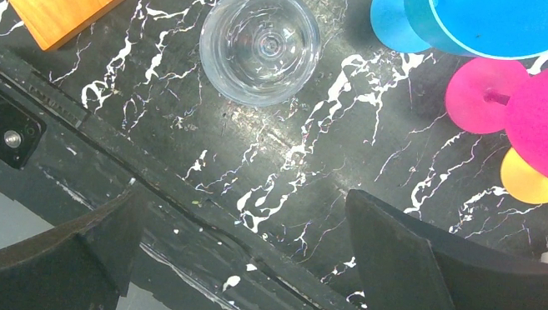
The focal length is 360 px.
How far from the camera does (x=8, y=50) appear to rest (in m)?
0.364

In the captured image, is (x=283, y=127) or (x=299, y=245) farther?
(x=299, y=245)

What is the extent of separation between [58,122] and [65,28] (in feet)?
0.360

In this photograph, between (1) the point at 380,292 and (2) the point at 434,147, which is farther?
(2) the point at 434,147

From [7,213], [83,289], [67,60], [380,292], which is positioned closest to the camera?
[83,289]

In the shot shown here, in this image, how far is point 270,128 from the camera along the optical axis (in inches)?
14.68

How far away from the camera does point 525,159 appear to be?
0.244m

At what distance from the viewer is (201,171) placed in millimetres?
391

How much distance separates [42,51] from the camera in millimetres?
362

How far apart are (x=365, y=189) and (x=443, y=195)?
0.257ft

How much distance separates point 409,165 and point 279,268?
185 mm

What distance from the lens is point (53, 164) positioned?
401 mm

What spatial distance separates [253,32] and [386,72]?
20.7cm

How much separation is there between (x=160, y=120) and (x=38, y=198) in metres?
0.187

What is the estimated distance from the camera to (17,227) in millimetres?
429

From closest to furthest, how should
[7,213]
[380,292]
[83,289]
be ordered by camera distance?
[83,289] < [380,292] < [7,213]

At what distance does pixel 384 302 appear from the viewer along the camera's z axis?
11.0 centimetres

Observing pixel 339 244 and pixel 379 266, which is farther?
pixel 339 244

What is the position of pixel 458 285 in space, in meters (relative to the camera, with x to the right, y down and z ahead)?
(0.036, 0.025, 0.073)

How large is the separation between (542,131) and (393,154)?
6.41 inches

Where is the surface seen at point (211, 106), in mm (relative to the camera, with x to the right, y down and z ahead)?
(-65, -50, 370)

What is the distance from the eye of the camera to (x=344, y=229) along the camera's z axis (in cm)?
40.1

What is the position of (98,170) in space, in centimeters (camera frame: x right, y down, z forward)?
(-20.1, 1.8, 40.2)
